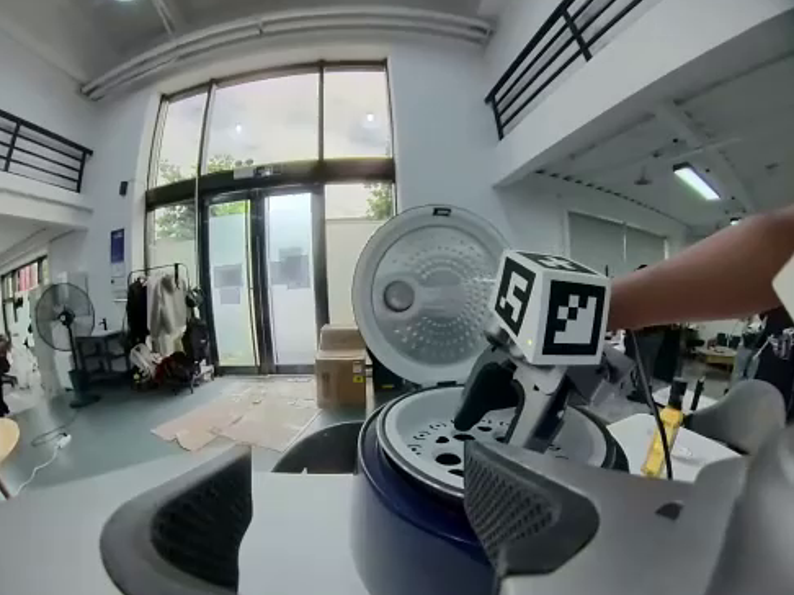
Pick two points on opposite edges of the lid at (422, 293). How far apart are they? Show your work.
Physical size ≈ 27.4 cm
Endpoints: (404, 378), (441, 205)
Size in pixels = √((441 − 404)² + (378 − 205)²) = 177 px
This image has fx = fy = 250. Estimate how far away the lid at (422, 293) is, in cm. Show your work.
Distance from the camera = focal length × physical size ÷ size in pixels = 250 × 27.4 ÷ 177 = 38.7 cm
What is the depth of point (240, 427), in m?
2.135
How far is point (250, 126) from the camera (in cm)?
322.7
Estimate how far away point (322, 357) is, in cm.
263.4
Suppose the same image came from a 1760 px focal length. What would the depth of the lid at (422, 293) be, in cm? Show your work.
Distance from the camera = focal length × physical size ÷ size in pixels = 1760 × 27.4 ÷ 177 = 272.5 cm
